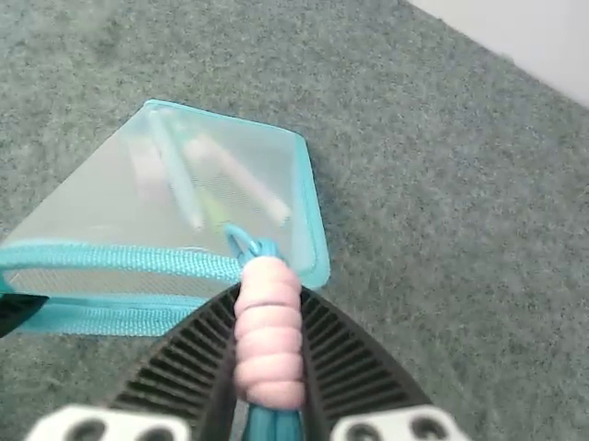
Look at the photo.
- Which one is closer to the lens, point [337, 103] or point [527, 420], in this image?
- point [527, 420]
- Depth of point [565, 16] from the viewer? A rough figure will do. Say it as you would aloud.
- three hundred sixty-three millimetres
- What's the distance to point [375, 286] from the camera position? A rough figure will do. Say it as you would aloud.
- three hundred twenty-one millimetres
- For this image, determine the depth of point [340, 139]. A rough figure will do. Say it as you would aloud.
- three hundred sixty millimetres
- Estimate how far from the lens point [75, 305] is. A rough figure will do. Say it as you would aloud.
- one hundred seventy-six millimetres
